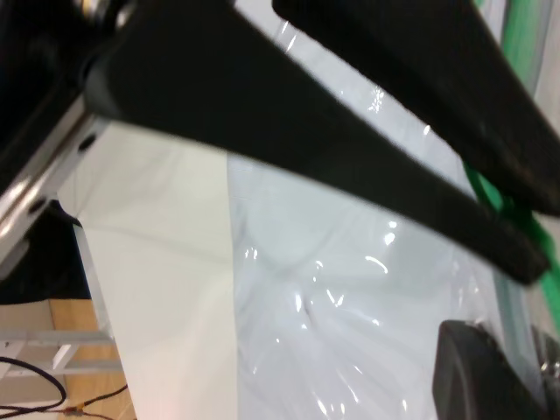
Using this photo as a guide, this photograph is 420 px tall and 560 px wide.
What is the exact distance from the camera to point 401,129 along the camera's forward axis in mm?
238

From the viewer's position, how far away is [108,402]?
57.20 inches

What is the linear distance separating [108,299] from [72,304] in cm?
153.1

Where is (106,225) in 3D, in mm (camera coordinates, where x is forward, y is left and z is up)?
(424, 134, -9)

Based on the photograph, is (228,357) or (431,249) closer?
(431,249)

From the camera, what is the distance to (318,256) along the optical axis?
0.261m

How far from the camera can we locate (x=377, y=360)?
0.228 m

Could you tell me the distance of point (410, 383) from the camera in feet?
0.707

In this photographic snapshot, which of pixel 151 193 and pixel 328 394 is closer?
pixel 328 394

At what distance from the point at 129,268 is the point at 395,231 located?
227 millimetres

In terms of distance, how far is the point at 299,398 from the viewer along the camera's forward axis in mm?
257

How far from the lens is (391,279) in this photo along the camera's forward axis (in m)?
0.229

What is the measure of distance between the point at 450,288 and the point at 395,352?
0.121ft

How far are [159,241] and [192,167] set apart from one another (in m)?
0.058

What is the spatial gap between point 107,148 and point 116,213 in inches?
2.45

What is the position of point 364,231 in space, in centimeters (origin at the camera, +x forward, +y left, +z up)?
(24.3, -4.1, -0.8)

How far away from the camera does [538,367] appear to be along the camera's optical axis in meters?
0.102

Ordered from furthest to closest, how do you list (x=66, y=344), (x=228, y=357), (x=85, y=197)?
(x=66, y=344) → (x=85, y=197) → (x=228, y=357)

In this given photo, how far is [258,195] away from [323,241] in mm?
57

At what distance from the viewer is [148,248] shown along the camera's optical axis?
37.6 centimetres

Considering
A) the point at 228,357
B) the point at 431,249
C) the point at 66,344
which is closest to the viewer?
the point at 431,249

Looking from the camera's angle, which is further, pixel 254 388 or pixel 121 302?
pixel 121 302

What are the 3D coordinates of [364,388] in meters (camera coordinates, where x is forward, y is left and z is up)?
(0.231, -0.038, -0.075)
